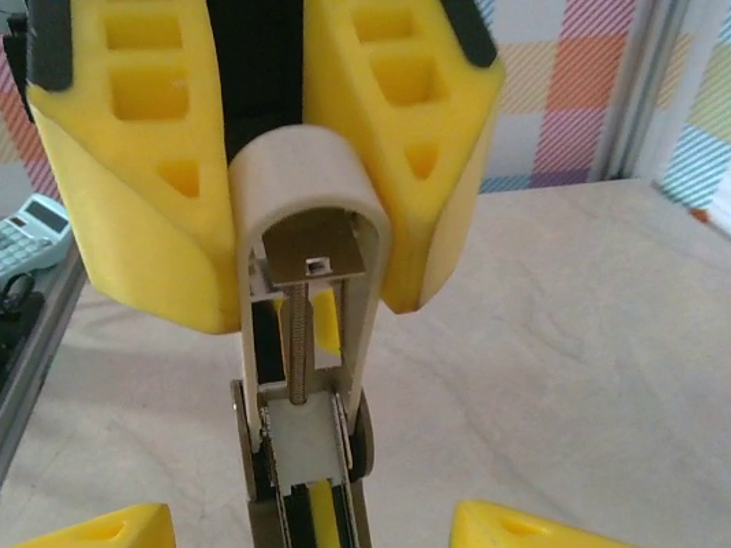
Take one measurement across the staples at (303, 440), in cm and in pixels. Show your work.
True size ≈ 1.6 cm
Edges: (298, 406), (310, 482)
Size in the image = √((310 - 298)² + (482 - 406)²) = 77 px
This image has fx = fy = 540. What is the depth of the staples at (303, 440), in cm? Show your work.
Distance from the camera = focal length · true size / size in the image = 540 · 1.6 / 77 = 11.2 cm
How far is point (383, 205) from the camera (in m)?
0.074
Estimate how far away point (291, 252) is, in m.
0.073
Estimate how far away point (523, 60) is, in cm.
67.7
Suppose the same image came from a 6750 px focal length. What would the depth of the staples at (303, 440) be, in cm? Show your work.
Distance from the camera = focal length · true size / size in the image = 6750 · 1.6 / 77 = 140.3 cm
